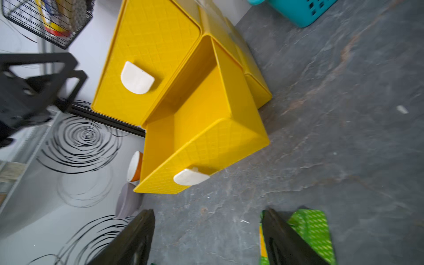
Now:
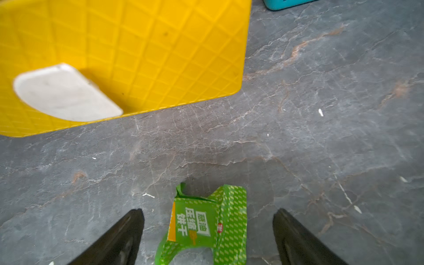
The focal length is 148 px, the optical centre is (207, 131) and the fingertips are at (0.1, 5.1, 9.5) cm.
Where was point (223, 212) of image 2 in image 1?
[303, 235]
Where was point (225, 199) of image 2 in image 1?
[303, 222]
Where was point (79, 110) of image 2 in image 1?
[193, 181]
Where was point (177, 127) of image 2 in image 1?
[251, 164]
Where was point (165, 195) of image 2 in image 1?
[255, 221]
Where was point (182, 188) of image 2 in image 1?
[264, 215]
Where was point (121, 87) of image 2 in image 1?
[206, 164]
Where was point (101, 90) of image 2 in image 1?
[198, 171]
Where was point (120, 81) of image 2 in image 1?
[204, 163]
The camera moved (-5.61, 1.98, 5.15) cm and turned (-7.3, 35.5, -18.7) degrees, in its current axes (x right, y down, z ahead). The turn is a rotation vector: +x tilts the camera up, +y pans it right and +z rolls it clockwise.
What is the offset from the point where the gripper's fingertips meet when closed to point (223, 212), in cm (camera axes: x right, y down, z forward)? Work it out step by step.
In image 1: (303, 235)
Lens distortion: small
Without the rotation = (303, 235) rotated by (7.3, -35.5, 18.7) degrees = (171, 207)
Shift in x = 171 - 223 = -52 px
Pixels from centre = 171 - 207 = -36 px
Depth = (focal length * move right - pixels from centre * move ahead) / shift = (148 * (-5.61) - (-36) * 5.15) / (-52) = (-830.28 - (-185.4)) / (-52) = -644.88 / (-52) = 12.4 cm
Right of the camera: about 1.3 cm
Down from the camera: about 6.3 cm
Offset = (right, down, depth) - fingertips = (1.3, 6.3, 12.4) - (0.1, 5.1, 9.5) = (1.2, 1.2, 2.9) cm
Is that point where the fingertips would close? no
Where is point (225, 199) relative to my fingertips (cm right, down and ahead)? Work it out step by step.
In image 1: (303, 222)
Lens distortion: small
Without the rotation = (303, 222) rotated by (7.3, -35.5, 18.7) degrees = (175, 197)
Shift in x = 175 - 225 = -50 px
Pixels from centre = 175 - 207 = -32 px
Depth = (focal length * move right - pixels from centre * move ahead) / shift = (148 * (-5.61) - (-32) * 5.15) / (-50) = (-830.28 - (-164.8)) / (-50) = -665.48 / (-50) = 13.3 cm
Right of the camera: about 1.6 cm
Down from the camera: about 5.6 cm
Offset = (right, down, depth) - fingertips = (1.6, 5.6, 13.3) - (0.1, 5.1, 9.5) = (1.5, 0.5, 3.8) cm
Is that point where the fingertips would close? no
